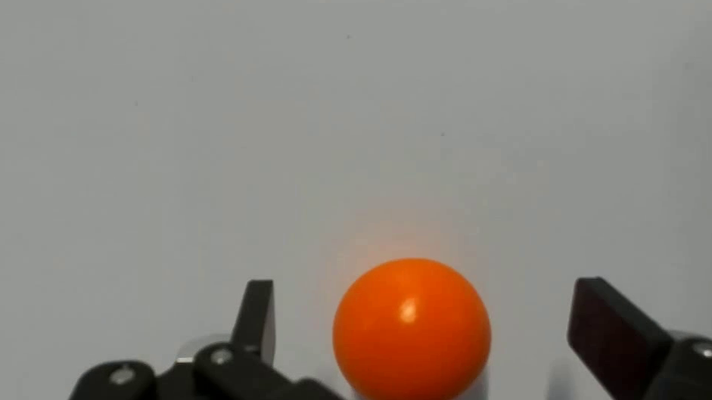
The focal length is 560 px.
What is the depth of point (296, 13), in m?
0.175
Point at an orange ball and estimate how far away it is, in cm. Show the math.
Position in the image: (411, 326)
Edges: (340, 369), (481, 299)
Size in the image = √((481 - 340)² + (369 - 299)²) = 157 px
Actual size ≈ 4.9 cm
Distance from the camera = focal length · actual size / size in the image = 560 · 4.9 / 157 = 17.5 cm
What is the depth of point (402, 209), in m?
0.196
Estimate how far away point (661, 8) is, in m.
0.168
